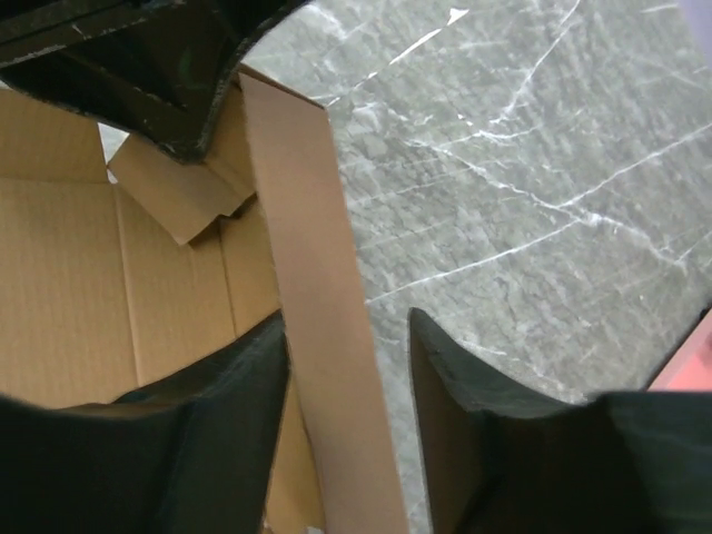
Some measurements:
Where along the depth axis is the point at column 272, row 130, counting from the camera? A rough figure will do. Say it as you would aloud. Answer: fifteen centimetres
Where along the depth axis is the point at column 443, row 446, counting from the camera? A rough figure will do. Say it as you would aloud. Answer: eight centimetres
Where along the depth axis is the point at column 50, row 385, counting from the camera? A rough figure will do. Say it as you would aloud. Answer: seventeen centimetres
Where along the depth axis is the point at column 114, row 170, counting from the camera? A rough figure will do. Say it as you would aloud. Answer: twenty centimetres
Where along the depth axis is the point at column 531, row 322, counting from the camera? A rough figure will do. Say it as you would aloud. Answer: thirty-nine centimetres
